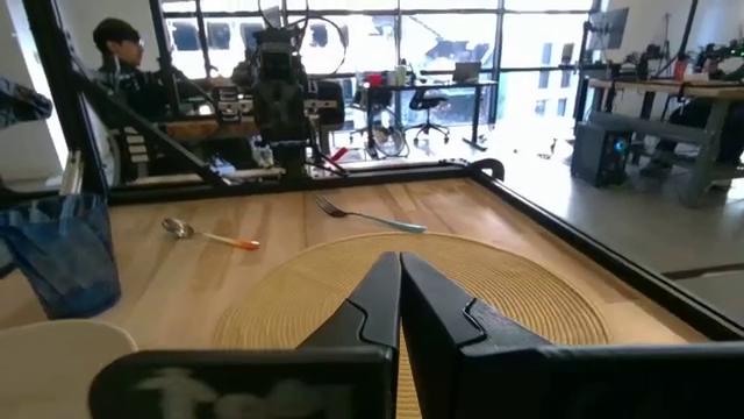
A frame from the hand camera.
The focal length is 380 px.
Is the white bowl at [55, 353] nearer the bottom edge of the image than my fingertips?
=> yes
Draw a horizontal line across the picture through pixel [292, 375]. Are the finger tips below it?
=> no
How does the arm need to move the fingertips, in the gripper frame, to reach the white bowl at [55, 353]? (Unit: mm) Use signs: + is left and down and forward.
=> [248, 146, 130]
